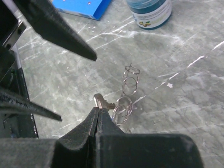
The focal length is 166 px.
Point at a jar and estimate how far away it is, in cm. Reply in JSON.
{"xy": [150, 13], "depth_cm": 25.0}
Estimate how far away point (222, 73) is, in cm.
21.6
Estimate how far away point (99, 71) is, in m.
0.309
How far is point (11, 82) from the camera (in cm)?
40.5
